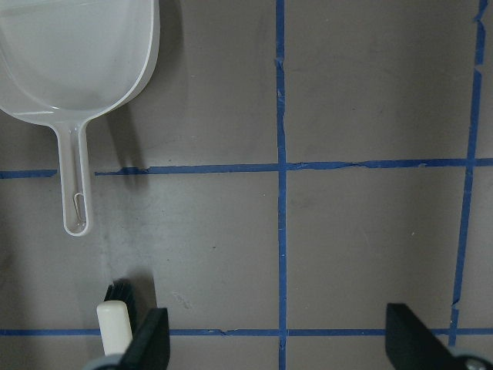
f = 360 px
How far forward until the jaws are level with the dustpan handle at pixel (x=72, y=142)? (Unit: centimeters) Roughly 25.4 centimeters.
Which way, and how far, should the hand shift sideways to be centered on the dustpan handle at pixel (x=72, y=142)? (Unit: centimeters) Left: 21.1 centimeters.
